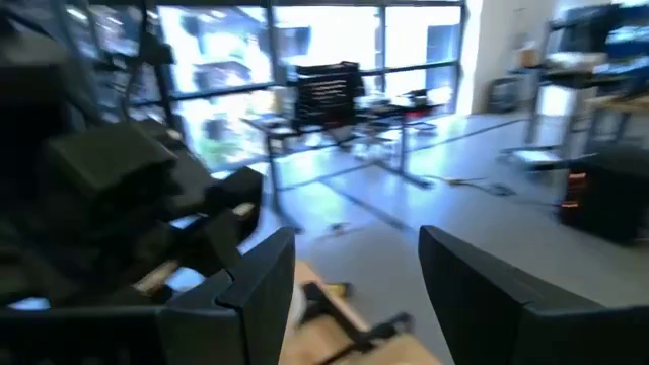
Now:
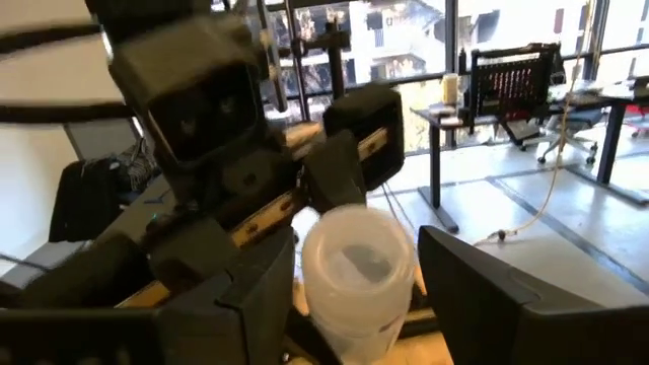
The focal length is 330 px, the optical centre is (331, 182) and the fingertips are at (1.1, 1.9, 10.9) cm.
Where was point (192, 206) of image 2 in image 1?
[92, 274]
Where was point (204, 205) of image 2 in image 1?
[105, 272]
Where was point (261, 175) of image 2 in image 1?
[159, 244]
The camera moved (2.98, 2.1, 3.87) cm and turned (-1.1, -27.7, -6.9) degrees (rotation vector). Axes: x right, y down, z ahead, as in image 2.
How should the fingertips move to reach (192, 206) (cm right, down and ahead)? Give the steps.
Match in image 1: (92, 274)
Lens distortion: small
Corrected for the turn = (92, 274) rotated by (1.1, 27.7, 6.9) degrees = (277, 235)
Shift in x = 277 − 192 = 85 px
Pixels from centre = 277 − 331 = -54 px
Depth = (focal length × move right − pixels from centre × move ahead) ÷ shift = (330 × 2.98 − (-54) × 3.87) ÷ 85 = (983.4 − (-208.98)) ÷ 85 = 1192.38 ÷ 85 = 14.0 cm
Right of the camera = (x − centre x) × depth ÷ focal length = (192 − 331) × 14.0 ÷ 330 = -5.9 cm
Down from the camera = (y − centre y) × depth ÷ focal length = (206 − 182) × 14.0 ÷ 330 = 1.0 cm
Offset = (right, down, depth) − fingertips = (-5.9, 1.0, 14.0) − (1.1, 1.9, 10.9) = (-7.0, -0.9, 3.1) cm
Is that point where the fingertips would close? no
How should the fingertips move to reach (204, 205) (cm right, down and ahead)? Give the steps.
Match in image 1: (105, 272)
Lens distortion: small
Corrected for the turn = (105, 272) rotated by (1.1, 27.7, 6.9) degrees = (286, 236)
Shift in x = 286 − 204 = 82 px
Pixels from centre = 286 − 331 = -45 px
Depth = (focal length × move right − pixels from centre × move ahead) ÷ shift = (330 × 2.98 − (-45) × 3.87) ÷ 82 = (983.4 − (-174.15)) ÷ 82 = 1157.55 ÷ 82 = 14.1 cm
Right of the camera = (x − centre x) × depth ÷ focal length = (204 − 331) × 14.1 ÷ 330 = -5.4 cm
Down from the camera = (y − centre y) × depth ÷ focal length = (205 − 182) × 14.1 ÷ 330 = 1.0 cm
Offset = (right, down, depth) − fingertips = (-5.4, 1.0, 14.1) − (1.1, 1.9, 10.9) = (-6.5, -0.9, 3.2) cm
Is that point where the fingertips would close? no
